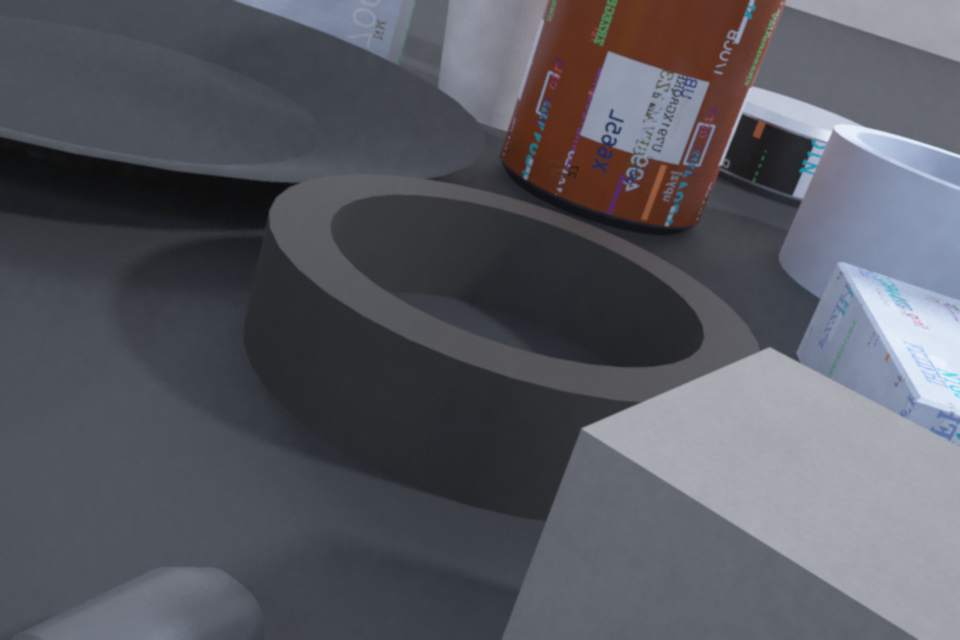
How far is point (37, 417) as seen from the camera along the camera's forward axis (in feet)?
0.52

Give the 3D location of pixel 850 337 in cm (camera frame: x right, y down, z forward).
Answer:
(8.6, 0.4, 24.5)

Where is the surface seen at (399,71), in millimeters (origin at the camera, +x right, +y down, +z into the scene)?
(-29, -90, 385)

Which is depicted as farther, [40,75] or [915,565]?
[40,75]

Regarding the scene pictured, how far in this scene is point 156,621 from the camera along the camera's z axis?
10.9cm

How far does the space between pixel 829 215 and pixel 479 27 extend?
15.8cm

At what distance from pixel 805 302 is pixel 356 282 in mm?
197

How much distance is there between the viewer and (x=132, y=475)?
0.504ft

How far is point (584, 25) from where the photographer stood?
32.9 cm

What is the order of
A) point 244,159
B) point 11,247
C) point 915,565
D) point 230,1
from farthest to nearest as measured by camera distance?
point 230,1 → point 244,159 → point 11,247 → point 915,565

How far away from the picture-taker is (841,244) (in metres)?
0.34

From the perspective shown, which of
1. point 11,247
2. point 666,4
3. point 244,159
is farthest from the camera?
point 666,4

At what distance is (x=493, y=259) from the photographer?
0.25 metres

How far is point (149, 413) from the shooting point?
0.17 metres

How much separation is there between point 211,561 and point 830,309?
180 mm

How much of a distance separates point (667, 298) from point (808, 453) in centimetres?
11.8

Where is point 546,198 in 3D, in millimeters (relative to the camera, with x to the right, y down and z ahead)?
(22, -40, 349)

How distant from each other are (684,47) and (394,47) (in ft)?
0.52

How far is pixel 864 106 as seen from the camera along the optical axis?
0.95 metres

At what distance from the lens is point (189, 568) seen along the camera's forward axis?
120mm

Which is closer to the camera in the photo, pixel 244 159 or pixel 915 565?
pixel 915 565
